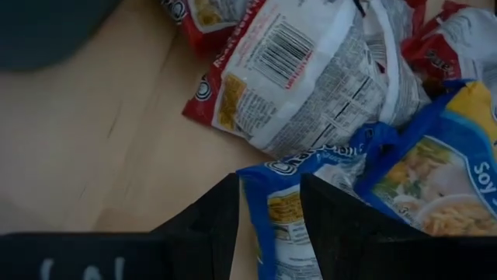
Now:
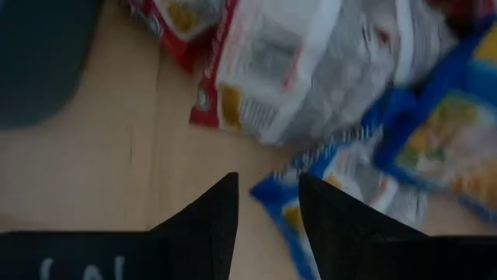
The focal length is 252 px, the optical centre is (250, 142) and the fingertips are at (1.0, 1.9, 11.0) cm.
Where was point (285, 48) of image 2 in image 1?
[297, 51]
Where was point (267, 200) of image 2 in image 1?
[253, 186]
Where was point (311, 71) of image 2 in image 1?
[316, 76]
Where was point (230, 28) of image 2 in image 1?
[250, 24]
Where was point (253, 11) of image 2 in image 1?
[275, 12]
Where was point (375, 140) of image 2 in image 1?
[358, 168]
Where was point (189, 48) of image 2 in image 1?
[203, 40]
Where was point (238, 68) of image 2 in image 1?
[248, 61]
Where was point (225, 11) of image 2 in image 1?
[249, 11]
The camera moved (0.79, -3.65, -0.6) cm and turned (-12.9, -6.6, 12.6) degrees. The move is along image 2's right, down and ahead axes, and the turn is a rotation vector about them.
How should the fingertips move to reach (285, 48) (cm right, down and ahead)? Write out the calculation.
In image 1: (297, 51)
Lens distortion: small
Corrected for the turn = (297, 51) rotated by (12.9, 6.6, -12.6) degrees = (304, -37)
Shift in y = -37 - 48 = -85 px
Pixels from centre = -37 - 142 = -179 px
Depth = (focal length * move down - pixels from centre * move ahead) / shift = (252 * (-3.65) - (-179) * (-0.6)) / (-85) = (-919.8 - 107.4) / (-85) = -1027.2 / (-85) = 12.1 cm
Right of the camera = (x - centre x) * depth / focal length = (285 - 250) * 12.1 / 252 = 1.7 cm
Down from the camera = (y - centre y) * depth / focal length = (48 - 142) * 12.1 / 252 = -4.5 cm
From the fingertips = (right, down, depth) - fingertips = (1.7, -4.5, 12.1) - (1.0, 1.9, 11.0) = (0.7, -6.4, 1.1) cm
Between the fingers? no
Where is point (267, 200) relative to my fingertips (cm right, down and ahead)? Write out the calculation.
In image 1: (253, 186)
Lens distortion: small
Corrected for the turn = (253, 186) rotated by (12.9, 6.6, -12.6) degrees = (285, 124)
Shift in y = 124 - 200 = -76 px
Pixels from centre = 124 - 142 = -18 px
Depth = (focal length * move down - pixels from centre * move ahead) / shift = (252 * (-3.65) - (-18) * (-0.6)) / (-76) = (-919.8 - 10.8) / (-76) = -930.6 / (-76) = 12.2 cm
Right of the camera = (x - centre x) * depth / focal length = (267 - 250) * 12.2 / 252 = 0.8 cm
Down from the camera = (y - centre y) * depth / focal length = (200 - 142) * 12.2 / 252 = 2.8 cm
From the fingertips = (right, down, depth) - fingertips = (0.8, 2.8, 12.2) - (1.0, 1.9, 11.0) = (-0.2, 0.9, 1.2) cm
Between the fingers? maybe
